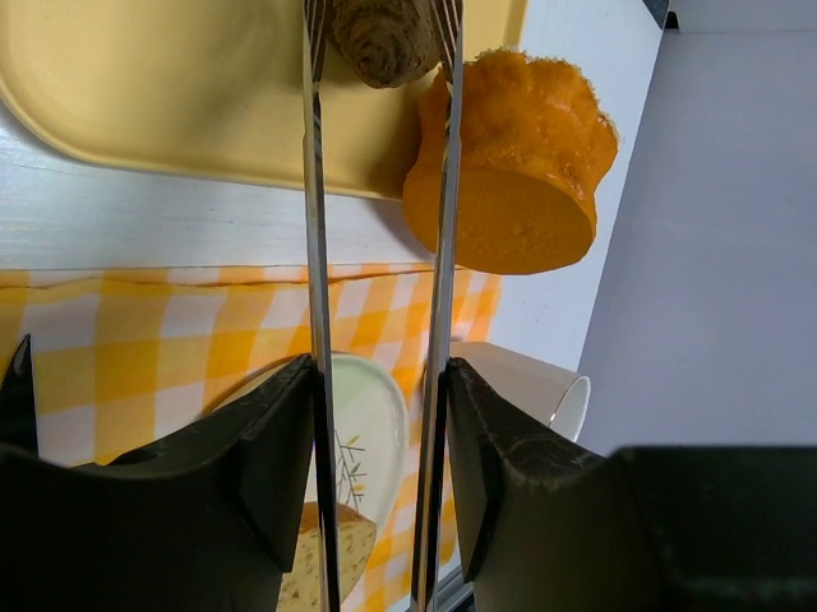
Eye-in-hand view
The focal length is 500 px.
<question>how far to the bread at (299,587) from the fingertips
Measure in centimetres.</question>
<answer>22.1 cm in a straight line.</answer>
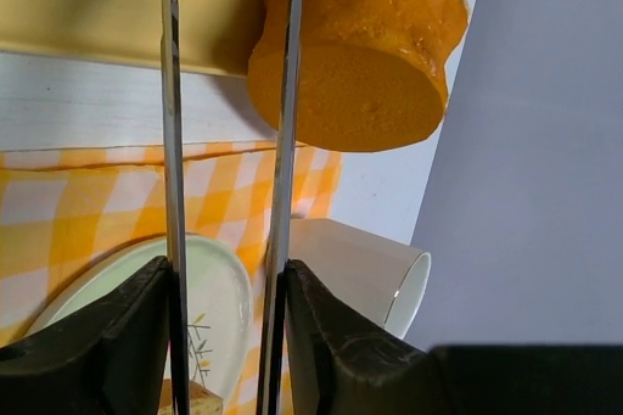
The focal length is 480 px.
<question>how far to the plate at (218,278) from the fingertips
Measure in centimetres.</question>
<answer>18.8 cm in a straight line.</answer>
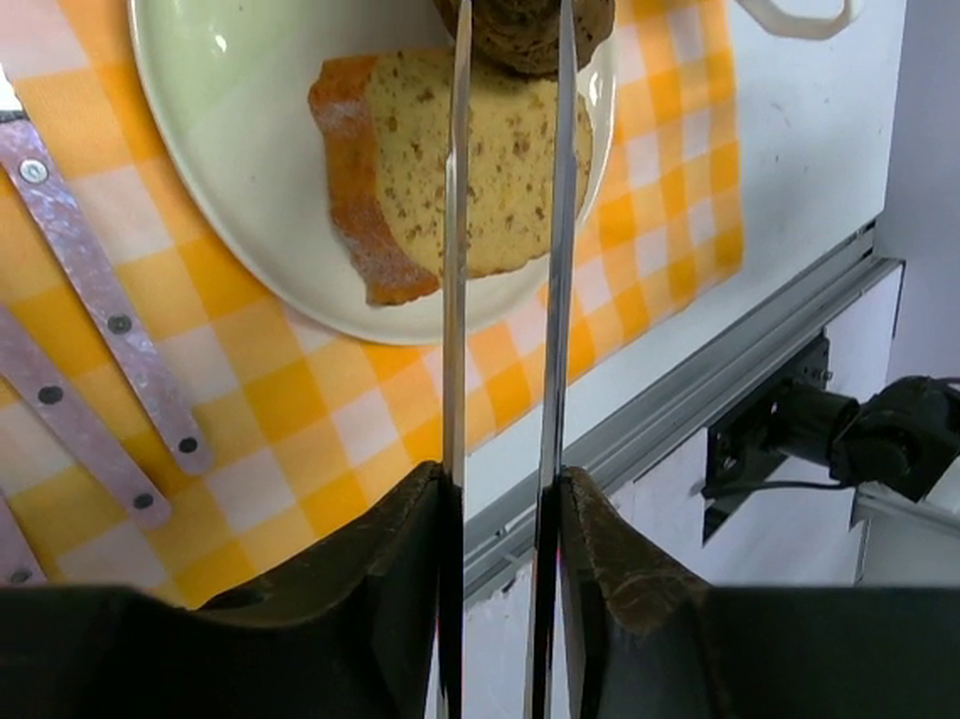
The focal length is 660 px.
<question>how far to the plate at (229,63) from the fingertips
Measure in centimetres.</question>
<answer>15.9 cm in a straight line.</answer>
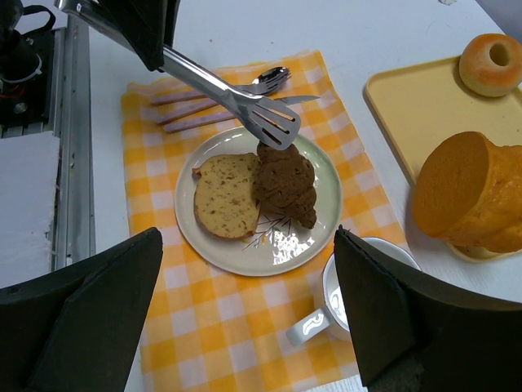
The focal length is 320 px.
<question>how far to the plate at (280,247) from the fingertips
Measure in centimetres.</question>
<answer>23.0 cm in a straight line.</answer>
